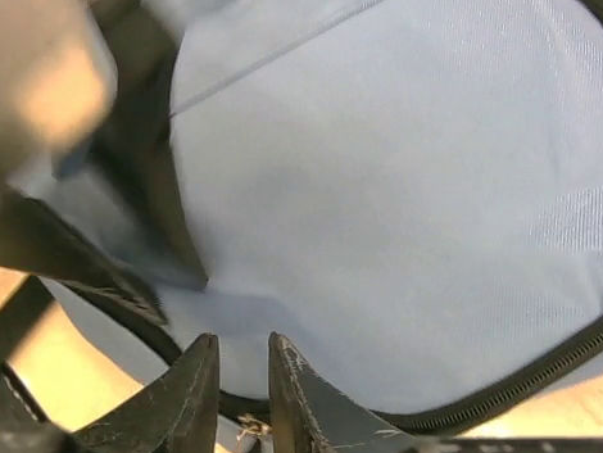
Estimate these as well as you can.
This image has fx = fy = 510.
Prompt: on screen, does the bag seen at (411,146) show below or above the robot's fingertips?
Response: above

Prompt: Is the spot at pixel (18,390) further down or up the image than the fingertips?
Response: down

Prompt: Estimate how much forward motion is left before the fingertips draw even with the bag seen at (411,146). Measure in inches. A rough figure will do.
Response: 4 in

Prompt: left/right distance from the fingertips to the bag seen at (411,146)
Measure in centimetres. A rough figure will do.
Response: right by 7 cm

